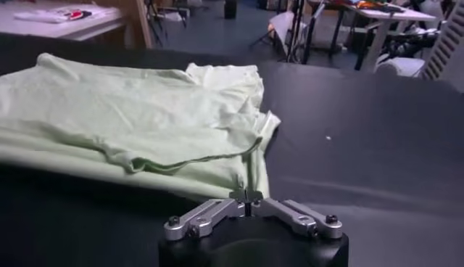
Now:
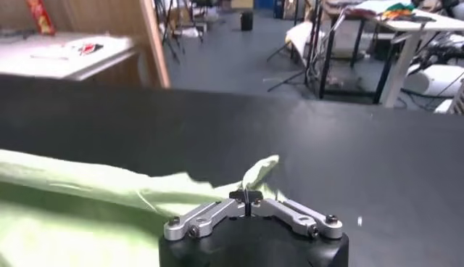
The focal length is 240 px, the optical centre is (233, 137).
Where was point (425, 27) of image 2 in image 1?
[394, 16]
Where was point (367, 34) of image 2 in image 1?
[345, 27]
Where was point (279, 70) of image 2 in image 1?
[261, 56]
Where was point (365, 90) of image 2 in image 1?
hidden
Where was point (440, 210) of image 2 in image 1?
[388, 132]
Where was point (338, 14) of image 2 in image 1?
[318, 3]
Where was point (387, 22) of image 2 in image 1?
[362, 10]
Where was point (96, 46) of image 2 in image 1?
[84, 12]
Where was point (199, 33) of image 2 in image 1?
[182, 18]
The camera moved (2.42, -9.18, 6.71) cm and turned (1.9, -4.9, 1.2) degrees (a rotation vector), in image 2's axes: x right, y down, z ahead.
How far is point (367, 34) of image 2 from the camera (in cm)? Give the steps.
Match in image 1: (345, 27)
Lens distortion: small
With the camera's turn undone = (345, 27) rotated by (-1.9, 4.9, -1.2) degrees = (367, 29)
Parallax in y = 29 - 34 = -5 px, too small to triangulate
Depth ≈ 329.4 cm
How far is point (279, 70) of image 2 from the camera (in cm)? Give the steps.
Match in image 1: (261, 56)
Lens distortion: small
With the camera's turn undone = (261, 56) rotated by (-1.9, 4.9, -1.2) degrees = (280, 63)
Parallax in y = 63 - 70 = -7 px, too small to triangulate
Depth ≈ 303.6 cm
